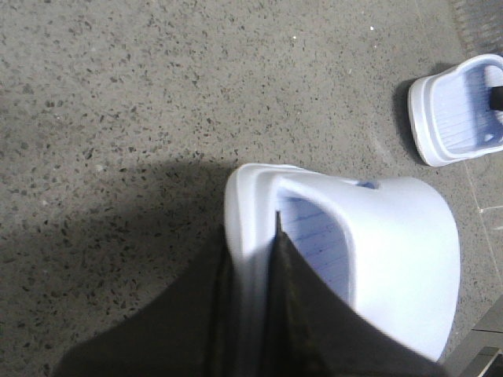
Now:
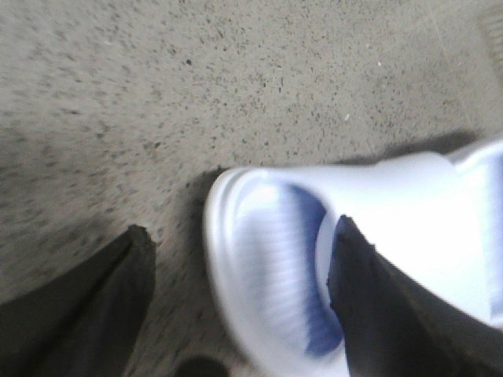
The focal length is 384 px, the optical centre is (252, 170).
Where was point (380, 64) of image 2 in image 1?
[372, 28]
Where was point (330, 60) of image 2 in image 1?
[336, 25]
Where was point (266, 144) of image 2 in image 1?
[297, 91]
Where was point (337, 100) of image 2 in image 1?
[343, 58]
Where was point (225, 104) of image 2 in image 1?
[268, 60]
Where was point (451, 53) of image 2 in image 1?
[425, 18]
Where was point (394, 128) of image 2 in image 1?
[383, 80]
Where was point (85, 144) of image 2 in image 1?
[186, 89]
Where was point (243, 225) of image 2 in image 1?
moved
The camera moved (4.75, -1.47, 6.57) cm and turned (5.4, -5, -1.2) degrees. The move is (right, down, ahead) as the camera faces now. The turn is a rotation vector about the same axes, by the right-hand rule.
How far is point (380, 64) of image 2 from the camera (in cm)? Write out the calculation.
Same point in image 1: (372, 28)
Lens distortion: small
Without the rotation = (372, 28) rotated by (-5.4, 5, 1.2) degrees = (408, 67)
Disparity in x = 408 - 380 = 28 px
Pixels from centre = 408 - 252 = 156 px
Depth = (focal length · move right - pixels from centre · move ahead) / disparity = (384 · 4.75 - 156 · 6.57) / 28 = (1824 - 1024.92) / 28 = 799.08 / 28 = 28.5 cm
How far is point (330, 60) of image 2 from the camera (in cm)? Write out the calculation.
Same point in image 1: (336, 25)
Lens distortion: small
Without the rotation = (336, 25) rotated by (-5.4, 5, 1.2) degrees = (371, 64)
Disparity in x = 371 - 330 = 41 px
Pixels from centre = 371 - 252 = 119 px
Depth = (focal length · move right - pixels from centre · move ahead) / disparity = (384 · 4.75 - 119 · 6.57) / 41 = (1824 - 781.83) / 41 = 1042.17 / 41 = 25.4 cm
